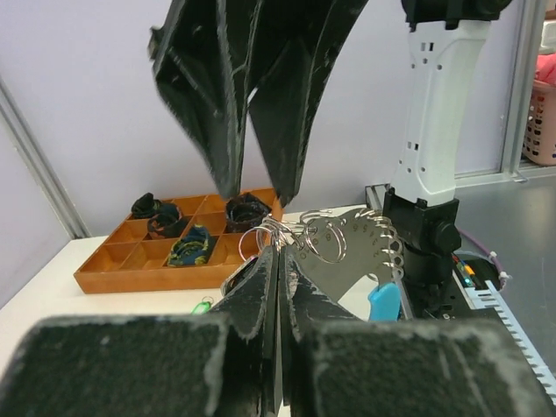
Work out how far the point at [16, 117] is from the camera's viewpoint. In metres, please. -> Estimated at 0.737 metres.
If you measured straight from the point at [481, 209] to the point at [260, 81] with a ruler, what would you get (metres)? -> It comes to 0.576 metres.
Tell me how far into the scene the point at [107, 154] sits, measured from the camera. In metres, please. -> Close to 0.780 metres.
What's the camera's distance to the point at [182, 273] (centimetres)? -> Approximately 56.8 centimetres.
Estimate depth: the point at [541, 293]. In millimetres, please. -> It's roughly 440 millimetres from the lens.
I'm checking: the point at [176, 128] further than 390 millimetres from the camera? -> yes
